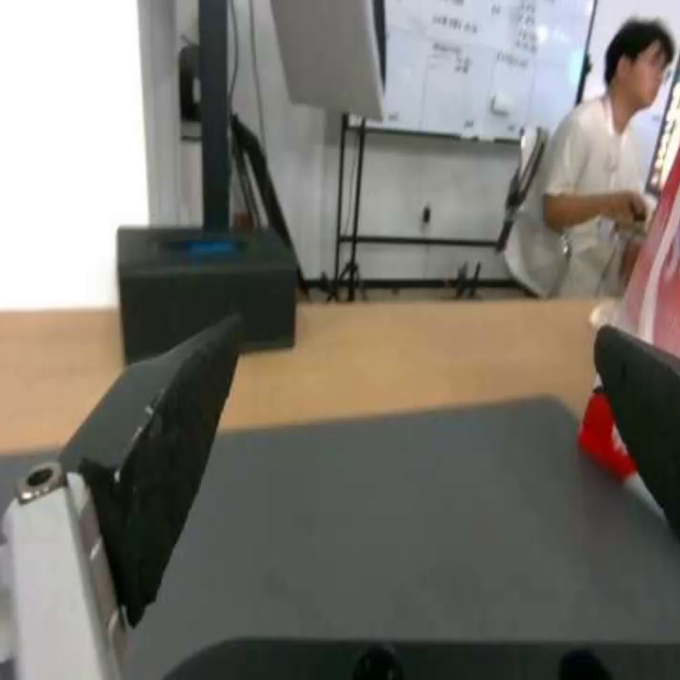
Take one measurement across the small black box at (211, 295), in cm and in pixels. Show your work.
Real span ≈ 19.3 cm
Edge pixels: (119, 295), (295, 295)
Span in the image = 295 - 119 = 176 px
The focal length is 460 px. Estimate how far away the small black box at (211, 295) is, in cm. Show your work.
Depth = focal length · real span / span in the image = 460 · 19.3 / 176 = 50.4 cm
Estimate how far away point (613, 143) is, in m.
2.016
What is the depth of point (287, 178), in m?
2.858
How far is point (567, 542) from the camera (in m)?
0.410
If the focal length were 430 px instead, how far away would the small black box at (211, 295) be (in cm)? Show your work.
Depth = focal length · real span / span in the image = 430 · 19.3 / 176 = 47.2 cm
